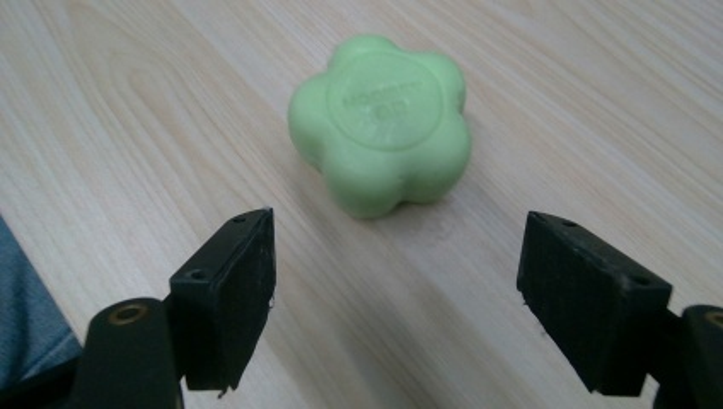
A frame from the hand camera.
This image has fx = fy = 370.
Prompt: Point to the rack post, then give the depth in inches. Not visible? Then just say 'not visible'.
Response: not visible

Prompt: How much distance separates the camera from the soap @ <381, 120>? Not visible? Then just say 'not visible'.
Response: About 4.7 inches

